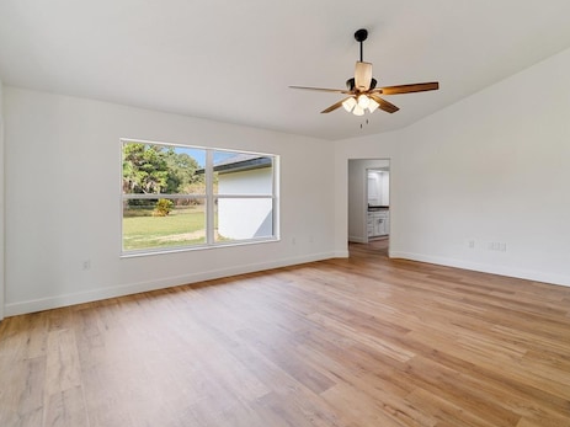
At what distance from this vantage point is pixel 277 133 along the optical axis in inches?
224

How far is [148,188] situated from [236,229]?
1598 mm

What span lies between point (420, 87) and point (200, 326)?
3199mm

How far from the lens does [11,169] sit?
378 cm

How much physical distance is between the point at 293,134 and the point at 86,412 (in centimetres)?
493

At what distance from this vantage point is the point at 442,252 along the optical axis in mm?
5391

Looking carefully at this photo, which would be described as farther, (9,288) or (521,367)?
(9,288)

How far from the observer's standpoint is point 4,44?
3039 mm

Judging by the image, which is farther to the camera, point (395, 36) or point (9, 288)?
point (9, 288)

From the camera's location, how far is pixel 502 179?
447cm

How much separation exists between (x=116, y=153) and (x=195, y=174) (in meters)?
1.08

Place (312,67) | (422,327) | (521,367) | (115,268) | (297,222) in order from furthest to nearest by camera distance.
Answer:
(297,222), (115,268), (312,67), (422,327), (521,367)

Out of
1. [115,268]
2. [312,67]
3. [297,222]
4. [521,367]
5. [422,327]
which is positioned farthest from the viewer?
[297,222]

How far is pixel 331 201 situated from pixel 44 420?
5.32 m

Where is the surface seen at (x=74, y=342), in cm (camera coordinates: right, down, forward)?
(-184, 115, 305)

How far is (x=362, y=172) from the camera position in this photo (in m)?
8.35

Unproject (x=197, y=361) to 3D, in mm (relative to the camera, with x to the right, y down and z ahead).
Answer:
(-662, 1171, 2570)

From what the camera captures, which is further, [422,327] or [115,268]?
[115,268]

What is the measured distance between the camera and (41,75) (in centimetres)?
352

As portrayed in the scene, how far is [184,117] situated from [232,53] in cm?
177

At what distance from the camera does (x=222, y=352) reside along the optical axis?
8.79 feet

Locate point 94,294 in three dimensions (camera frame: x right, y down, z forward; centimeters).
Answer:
(-234, 101, 421)

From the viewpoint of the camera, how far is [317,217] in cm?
632
